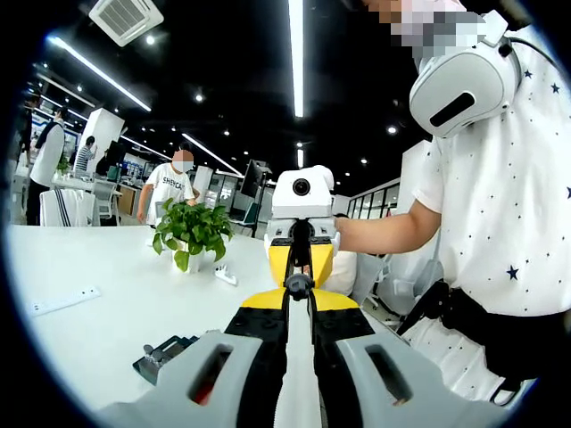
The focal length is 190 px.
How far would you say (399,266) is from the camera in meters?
2.06

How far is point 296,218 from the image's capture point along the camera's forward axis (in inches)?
9.75

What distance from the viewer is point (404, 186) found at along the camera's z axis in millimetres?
2568

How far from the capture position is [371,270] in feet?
3.97

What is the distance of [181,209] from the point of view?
0.64 metres

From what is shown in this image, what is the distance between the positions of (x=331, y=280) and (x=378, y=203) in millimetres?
3672

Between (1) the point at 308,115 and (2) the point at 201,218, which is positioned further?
(1) the point at 308,115

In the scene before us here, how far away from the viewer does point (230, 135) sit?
4019mm

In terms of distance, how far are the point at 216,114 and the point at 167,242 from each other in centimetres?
352.2

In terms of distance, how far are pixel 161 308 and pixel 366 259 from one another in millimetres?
1275

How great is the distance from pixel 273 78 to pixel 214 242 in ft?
8.24

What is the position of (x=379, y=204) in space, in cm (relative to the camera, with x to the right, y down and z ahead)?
(205.0, -11.4, 423.0)

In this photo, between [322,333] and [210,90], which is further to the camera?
[210,90]

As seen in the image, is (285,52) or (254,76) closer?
(285,52)

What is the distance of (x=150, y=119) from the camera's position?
3385mm

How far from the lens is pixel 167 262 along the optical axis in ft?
2.13

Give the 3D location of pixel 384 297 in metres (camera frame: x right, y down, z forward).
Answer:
(1.163, 1.139, 2.037)

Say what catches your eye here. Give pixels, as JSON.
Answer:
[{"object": "dotted shirt", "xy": [500, 205]}]
